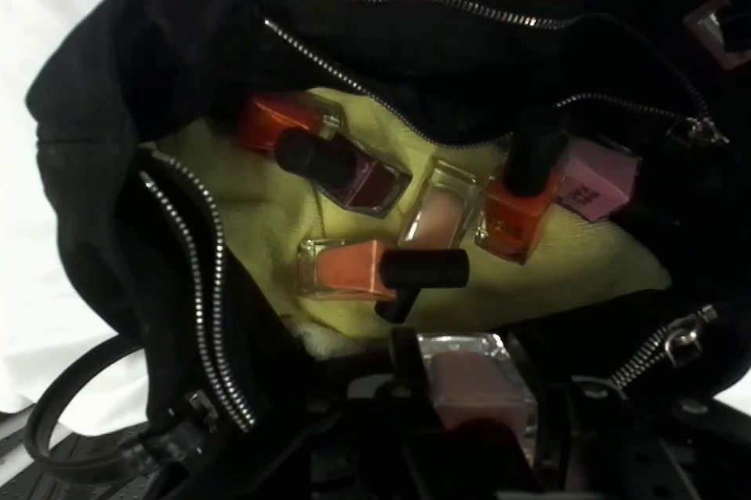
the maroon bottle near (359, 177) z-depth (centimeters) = 24.3
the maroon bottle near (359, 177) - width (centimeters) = 2.6
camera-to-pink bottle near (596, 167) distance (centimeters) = 24.9
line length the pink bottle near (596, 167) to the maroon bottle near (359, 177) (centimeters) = 10.3
